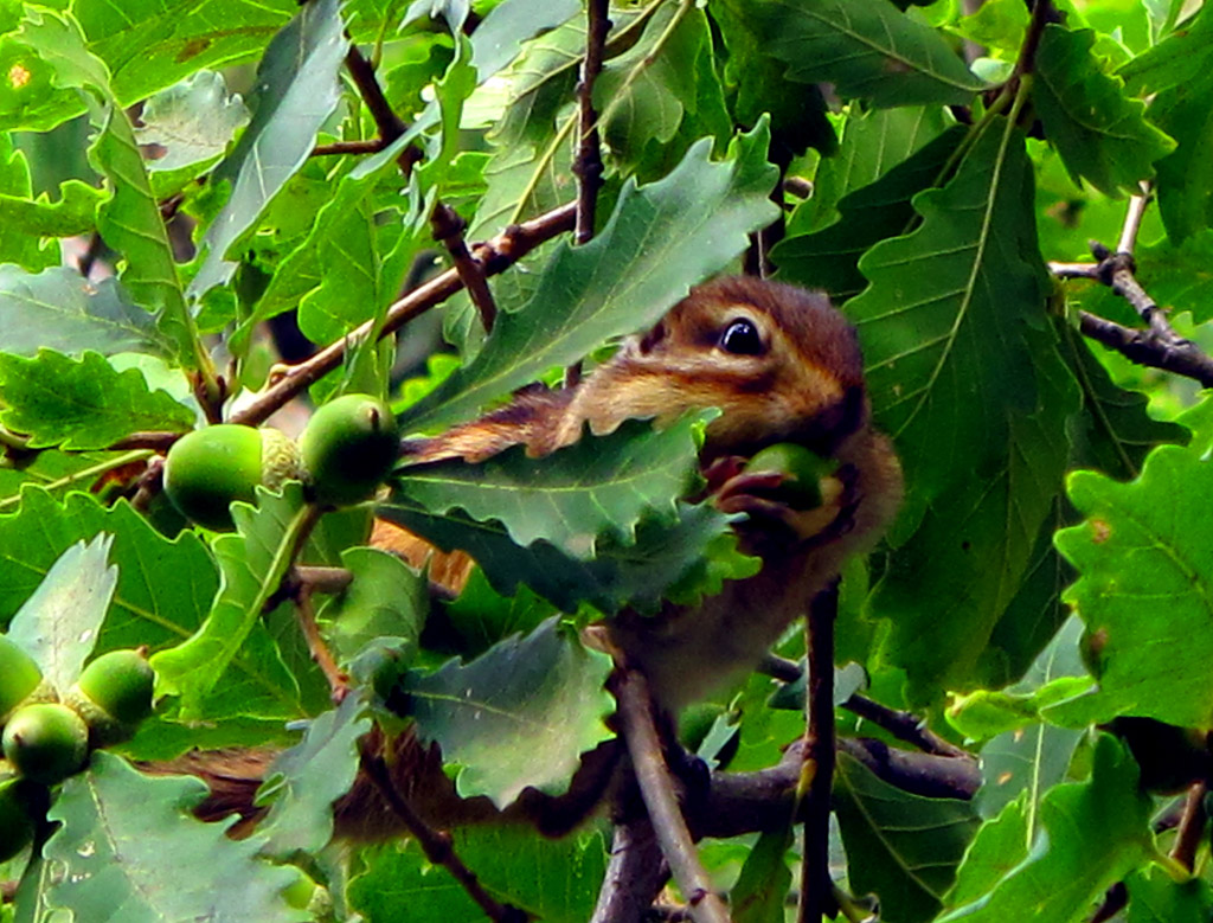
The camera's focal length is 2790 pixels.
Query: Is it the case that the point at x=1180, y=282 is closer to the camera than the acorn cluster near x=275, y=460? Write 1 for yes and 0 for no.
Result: 0
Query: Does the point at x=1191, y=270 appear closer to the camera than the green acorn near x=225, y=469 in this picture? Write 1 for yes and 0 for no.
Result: 0
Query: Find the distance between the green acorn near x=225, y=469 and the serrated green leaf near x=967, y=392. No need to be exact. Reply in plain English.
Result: 15 cm or so.
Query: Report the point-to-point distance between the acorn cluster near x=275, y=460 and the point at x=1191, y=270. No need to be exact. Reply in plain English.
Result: Somewhere around 25 cm.
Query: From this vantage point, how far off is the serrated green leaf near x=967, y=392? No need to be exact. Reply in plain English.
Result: Estimated at 49 cm.
